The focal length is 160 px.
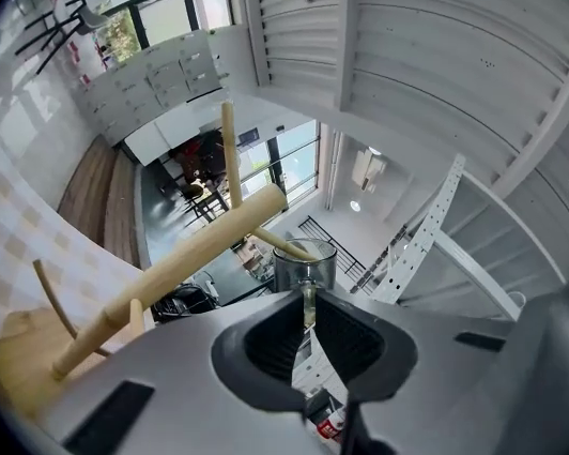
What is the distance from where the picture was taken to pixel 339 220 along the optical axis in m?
7.224

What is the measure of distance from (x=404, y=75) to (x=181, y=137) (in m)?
2.882

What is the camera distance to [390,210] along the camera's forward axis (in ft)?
17.010

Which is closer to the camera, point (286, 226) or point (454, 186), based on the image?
point (454, 186)

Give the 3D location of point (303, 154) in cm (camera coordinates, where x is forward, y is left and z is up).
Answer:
(506.8, -59.4, 244.5)

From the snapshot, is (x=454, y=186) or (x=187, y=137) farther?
(x=187, y=137)

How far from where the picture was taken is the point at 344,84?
4.318 feet

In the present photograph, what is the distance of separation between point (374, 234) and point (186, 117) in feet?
23.708

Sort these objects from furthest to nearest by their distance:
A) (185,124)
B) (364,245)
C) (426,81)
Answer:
(364,245)
(185,124)
(426,81)

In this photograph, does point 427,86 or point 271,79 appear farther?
point 271,79

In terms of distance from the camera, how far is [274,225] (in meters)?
6.320

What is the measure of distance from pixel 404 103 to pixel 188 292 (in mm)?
2586

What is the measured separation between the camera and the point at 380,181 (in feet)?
15.804

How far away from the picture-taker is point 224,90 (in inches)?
74.84

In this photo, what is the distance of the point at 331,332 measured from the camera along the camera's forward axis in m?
0.088

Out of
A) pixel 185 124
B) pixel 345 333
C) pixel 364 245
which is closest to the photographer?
pixel 345 333

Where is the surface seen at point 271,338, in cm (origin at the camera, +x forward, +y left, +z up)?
(8.2, 0.9, -6.1)

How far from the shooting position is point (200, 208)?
3.177 meters

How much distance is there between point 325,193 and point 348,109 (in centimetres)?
572.5

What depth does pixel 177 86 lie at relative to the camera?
1.501 meters

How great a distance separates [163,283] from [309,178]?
655.7 centimetres

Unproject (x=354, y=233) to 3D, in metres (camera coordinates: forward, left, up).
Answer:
(6.682, -3.054, -0.321)

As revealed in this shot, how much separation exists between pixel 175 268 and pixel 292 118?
4.290m
